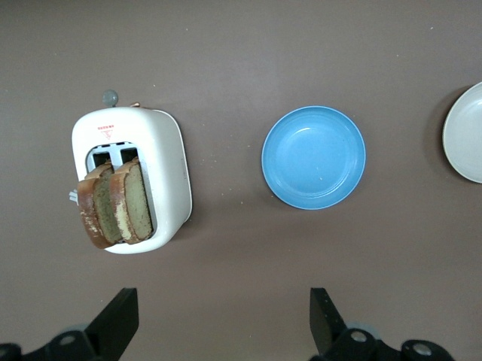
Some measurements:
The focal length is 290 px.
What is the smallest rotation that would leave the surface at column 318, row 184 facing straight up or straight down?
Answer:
1 degree.
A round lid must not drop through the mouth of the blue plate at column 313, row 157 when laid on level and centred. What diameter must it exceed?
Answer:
0.186 m.
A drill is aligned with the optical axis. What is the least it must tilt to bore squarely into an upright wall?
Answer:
81 degrees.
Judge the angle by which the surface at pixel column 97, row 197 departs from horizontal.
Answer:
87 degrees.
